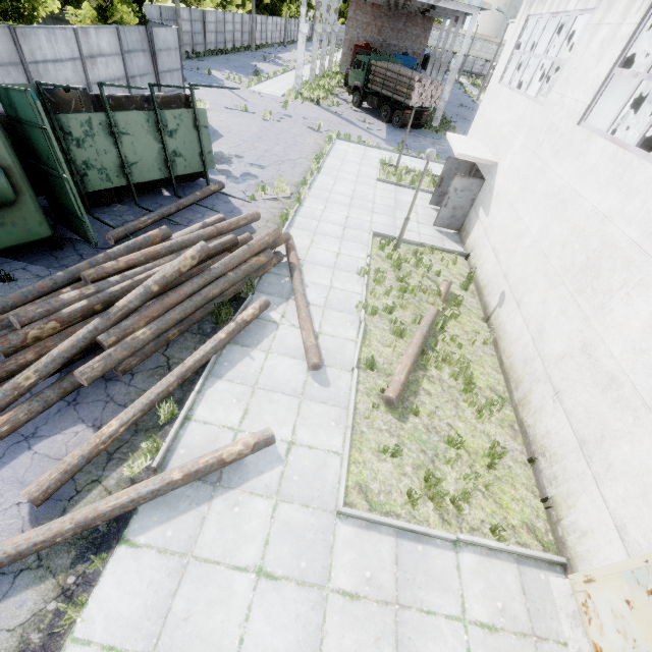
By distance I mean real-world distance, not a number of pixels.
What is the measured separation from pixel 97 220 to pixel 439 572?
1231 centimetres

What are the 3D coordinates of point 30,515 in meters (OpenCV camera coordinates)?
(-4.19, 2.69, 4.62)

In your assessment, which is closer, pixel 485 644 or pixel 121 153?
pixel 485 644

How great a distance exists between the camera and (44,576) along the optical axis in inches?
165

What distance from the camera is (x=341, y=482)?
219 inches

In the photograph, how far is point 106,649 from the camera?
3.85m

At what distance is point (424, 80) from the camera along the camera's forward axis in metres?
24.1

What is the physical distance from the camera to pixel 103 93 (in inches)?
362

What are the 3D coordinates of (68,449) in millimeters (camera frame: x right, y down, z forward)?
(-4192, 2017, 5312)

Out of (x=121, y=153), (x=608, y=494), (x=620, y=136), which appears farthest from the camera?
(x=620, y=136)

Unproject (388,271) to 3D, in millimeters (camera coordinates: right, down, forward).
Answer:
(2090, -1818, 10875)

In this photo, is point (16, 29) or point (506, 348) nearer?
point (506, 348)

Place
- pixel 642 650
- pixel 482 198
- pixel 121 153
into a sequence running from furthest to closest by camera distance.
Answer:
pixel 482 198, pixel 121 153, pixel 642 650

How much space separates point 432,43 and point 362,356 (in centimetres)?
8913

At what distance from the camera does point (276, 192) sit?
44.1 ft

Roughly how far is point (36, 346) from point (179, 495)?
3.76m

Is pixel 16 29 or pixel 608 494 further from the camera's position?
pixel 16 29

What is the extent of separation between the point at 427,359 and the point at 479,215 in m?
7.27

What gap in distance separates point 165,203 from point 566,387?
1282 centimetres

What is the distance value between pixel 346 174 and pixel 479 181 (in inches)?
271

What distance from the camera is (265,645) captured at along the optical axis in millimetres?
4098

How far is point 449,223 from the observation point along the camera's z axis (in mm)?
13742

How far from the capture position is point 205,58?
114ft
